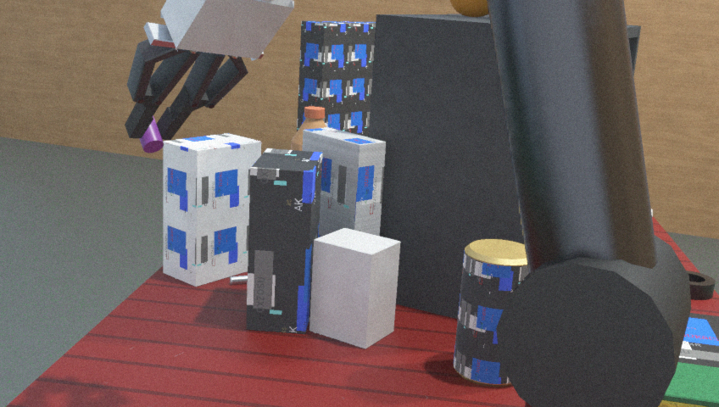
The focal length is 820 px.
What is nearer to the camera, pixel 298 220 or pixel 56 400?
pixel 56 400

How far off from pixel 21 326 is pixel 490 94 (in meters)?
2.21

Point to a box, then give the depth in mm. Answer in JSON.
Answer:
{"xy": [207, 206], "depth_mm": 923}

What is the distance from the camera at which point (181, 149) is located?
0.91 m

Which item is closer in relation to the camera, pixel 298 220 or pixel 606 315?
pixel 606 315

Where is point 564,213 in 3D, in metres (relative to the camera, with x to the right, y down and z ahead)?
(0.118, 0.006, 0.471)

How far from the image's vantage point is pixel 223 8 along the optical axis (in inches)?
20.92

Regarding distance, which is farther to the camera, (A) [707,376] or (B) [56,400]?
(A) [707,376]

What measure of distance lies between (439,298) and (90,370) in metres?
0.37

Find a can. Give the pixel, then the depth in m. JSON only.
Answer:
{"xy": [485, 307], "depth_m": 0.722}

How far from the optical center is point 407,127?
0.87 metres

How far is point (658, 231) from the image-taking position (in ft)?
4.21

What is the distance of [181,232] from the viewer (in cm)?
93.7

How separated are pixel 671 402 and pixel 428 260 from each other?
0.968 ft

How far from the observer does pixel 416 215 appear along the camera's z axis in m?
0.89

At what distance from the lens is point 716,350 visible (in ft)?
2.69

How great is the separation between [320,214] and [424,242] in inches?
4.68

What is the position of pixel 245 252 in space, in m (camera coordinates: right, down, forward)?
(-0.137, 0.059, 0.985)

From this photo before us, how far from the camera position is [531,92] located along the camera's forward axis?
46.8cm
